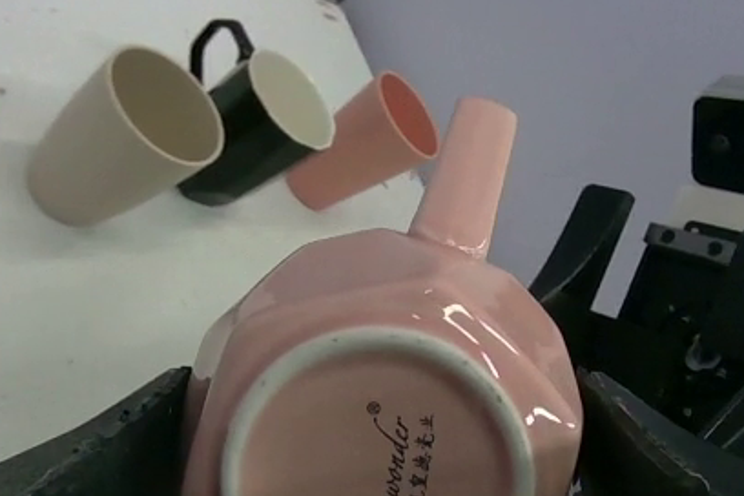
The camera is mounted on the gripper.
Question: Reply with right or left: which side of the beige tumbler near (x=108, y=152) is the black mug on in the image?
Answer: right

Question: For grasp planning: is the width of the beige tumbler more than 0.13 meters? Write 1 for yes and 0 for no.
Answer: 0

